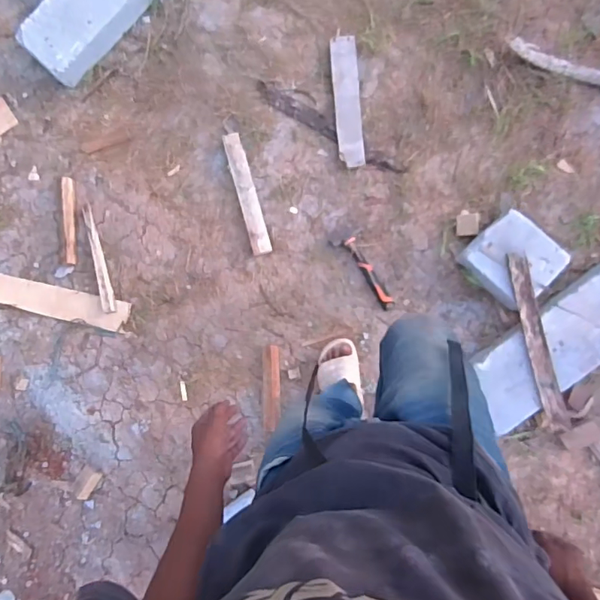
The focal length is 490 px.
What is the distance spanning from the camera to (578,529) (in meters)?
1.344

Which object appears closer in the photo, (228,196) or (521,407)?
(521,407)

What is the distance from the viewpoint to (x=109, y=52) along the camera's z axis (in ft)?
5.115

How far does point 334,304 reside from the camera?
1.490m

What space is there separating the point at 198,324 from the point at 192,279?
142 millimetres

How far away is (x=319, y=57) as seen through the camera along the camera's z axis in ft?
4.942

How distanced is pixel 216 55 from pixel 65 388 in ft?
3.783

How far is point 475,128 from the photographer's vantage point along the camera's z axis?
147.7 cm

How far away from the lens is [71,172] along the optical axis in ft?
5.089

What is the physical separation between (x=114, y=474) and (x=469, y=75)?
5.356ft

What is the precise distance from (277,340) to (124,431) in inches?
21.94

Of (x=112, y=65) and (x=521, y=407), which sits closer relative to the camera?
(x=521, y=407)

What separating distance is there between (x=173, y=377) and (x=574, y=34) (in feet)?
5.251

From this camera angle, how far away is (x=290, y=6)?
154.4 centimetres

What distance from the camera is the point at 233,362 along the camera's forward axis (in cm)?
150.3

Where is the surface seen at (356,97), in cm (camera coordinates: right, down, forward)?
(17.4, -62.2, 150.0)

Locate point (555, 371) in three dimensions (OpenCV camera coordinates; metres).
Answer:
(0.680, 0.191, 1.303)

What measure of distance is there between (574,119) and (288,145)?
0.857m

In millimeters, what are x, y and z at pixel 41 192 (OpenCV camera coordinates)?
(-831, -345, 1574)

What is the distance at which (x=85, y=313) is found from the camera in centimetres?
156.4
